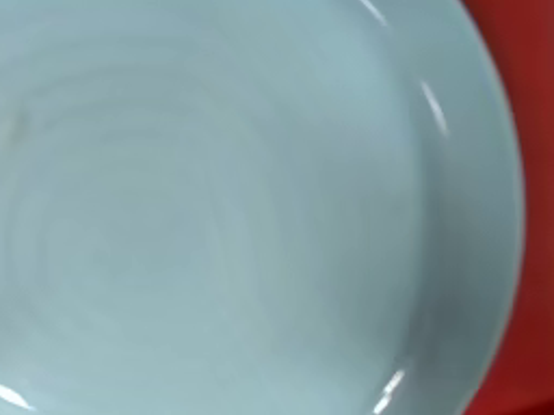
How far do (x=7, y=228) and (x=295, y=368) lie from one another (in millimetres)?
81

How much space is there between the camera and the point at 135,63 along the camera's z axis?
0.537ft

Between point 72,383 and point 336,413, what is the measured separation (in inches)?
2.80

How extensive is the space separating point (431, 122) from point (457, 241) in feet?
0.105

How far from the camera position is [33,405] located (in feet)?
0.605

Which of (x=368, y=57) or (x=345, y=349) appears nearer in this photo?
(x=368, y=57)

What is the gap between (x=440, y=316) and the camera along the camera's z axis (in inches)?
7.28

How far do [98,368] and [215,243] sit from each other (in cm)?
4.5

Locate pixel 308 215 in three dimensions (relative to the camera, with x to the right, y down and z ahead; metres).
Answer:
(0.008, 0.002, 0.181)

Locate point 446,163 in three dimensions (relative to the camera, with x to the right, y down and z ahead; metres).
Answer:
(0.043, -0.011, 0.176)

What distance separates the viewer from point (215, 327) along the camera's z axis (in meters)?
0.186

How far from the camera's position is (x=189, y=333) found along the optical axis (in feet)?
0.608

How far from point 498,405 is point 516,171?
0.083 m

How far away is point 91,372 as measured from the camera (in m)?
0.184

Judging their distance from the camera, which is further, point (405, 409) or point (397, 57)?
point (405, 409)

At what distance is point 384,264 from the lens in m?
0.188

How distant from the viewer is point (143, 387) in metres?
0.188

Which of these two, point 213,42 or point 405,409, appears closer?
point 213,42

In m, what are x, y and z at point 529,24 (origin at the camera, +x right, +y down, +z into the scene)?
(0.064, -0.046, 0.176)

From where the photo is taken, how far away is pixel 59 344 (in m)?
0.181

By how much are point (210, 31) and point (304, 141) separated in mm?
34
